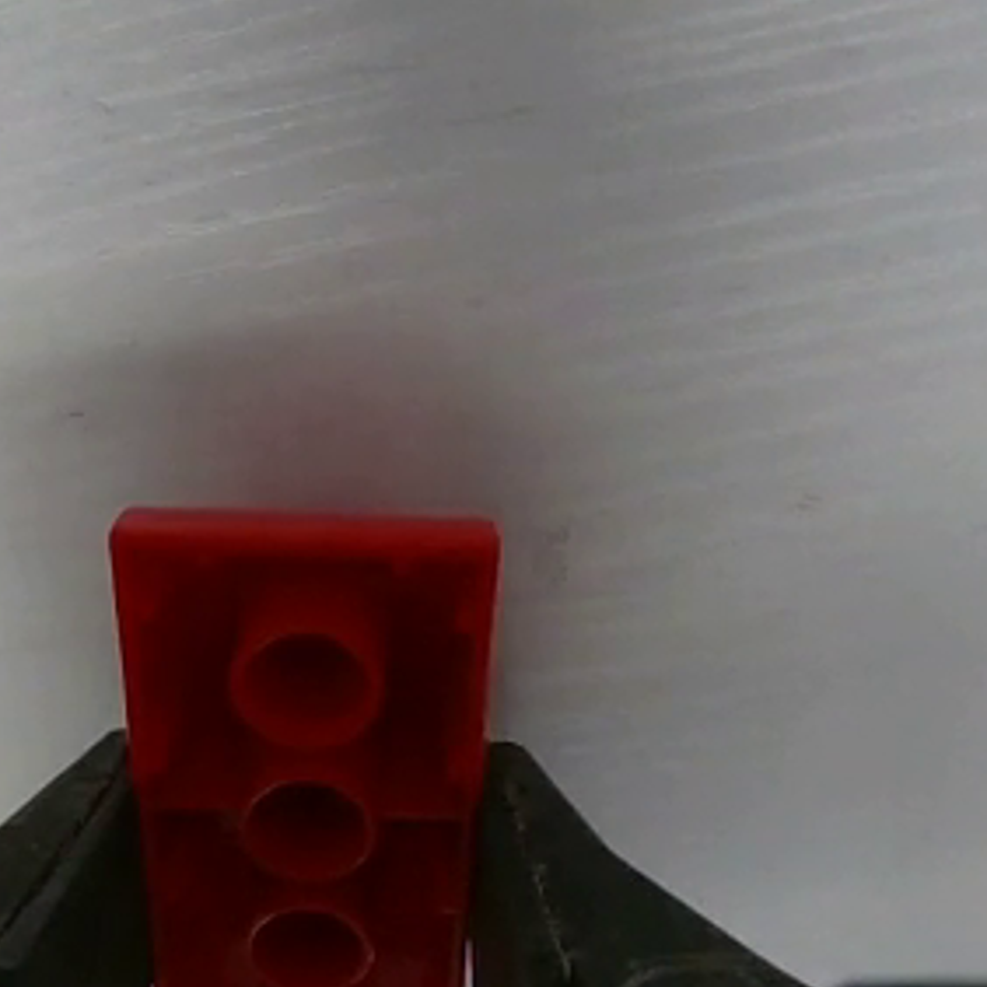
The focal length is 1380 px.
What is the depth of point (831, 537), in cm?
13.9
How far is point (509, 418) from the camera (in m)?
0.134
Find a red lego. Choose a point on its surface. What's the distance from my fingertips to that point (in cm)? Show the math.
Where the fingertips would meet: at (316, 773), depth ≈ 14.9 cm
Red lego: at (302, 649), depth ≈ 12.4 cm
Forward = object depth - fingertip depth = 12.4 - 14.9 = -2.5 cm
Right of the fingertips ≈ 0.0 cm
Down from the fingertips ≈ -1.4 cm
Total distance = sqrt(forward^2 + right^2 + down^2) = sqrt((-2.5)^2 + 0.0^2 + (-1.4)^2) = 2.9 cm
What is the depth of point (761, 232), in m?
0.123
